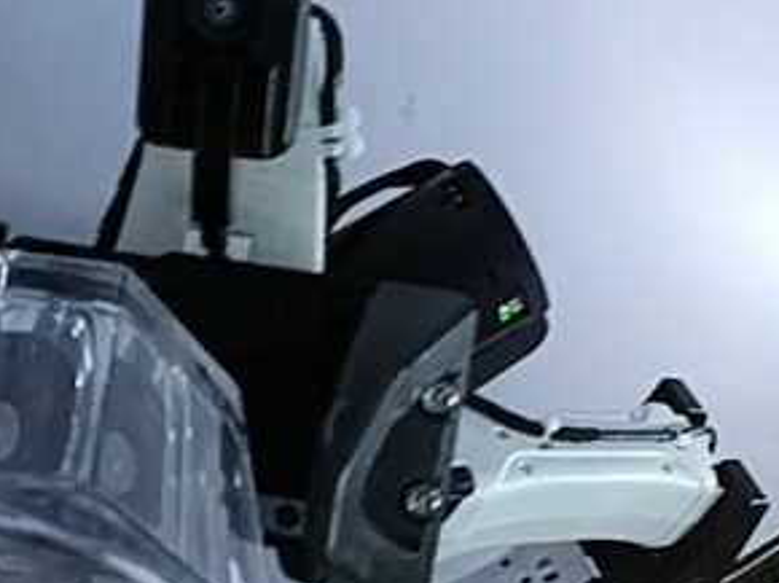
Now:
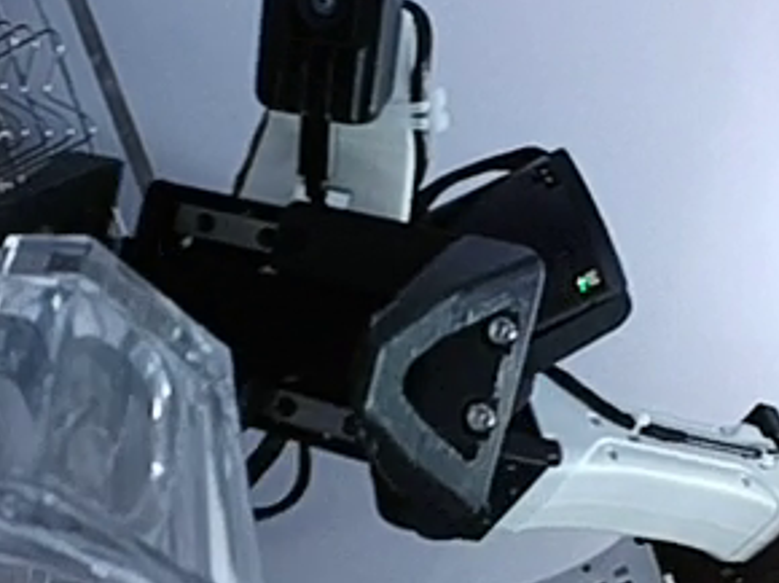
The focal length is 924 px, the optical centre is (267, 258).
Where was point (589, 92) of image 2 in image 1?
[422, 35]
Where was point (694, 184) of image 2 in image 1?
[547, 119]
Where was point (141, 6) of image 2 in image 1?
out of view
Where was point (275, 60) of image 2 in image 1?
moved
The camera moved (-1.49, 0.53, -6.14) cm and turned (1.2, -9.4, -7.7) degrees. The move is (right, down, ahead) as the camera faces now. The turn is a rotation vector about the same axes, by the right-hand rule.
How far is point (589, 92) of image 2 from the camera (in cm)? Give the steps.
Same point in image 1: (422, 35)
Lens distortion: too large to triangulate
Depth by eye ≈ 69.2 cm
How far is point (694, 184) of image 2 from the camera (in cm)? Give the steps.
Same point in image 1: (547, 119)
Lens distortion: too large to triangulate
Depth by eye ≈ 68.7 cm
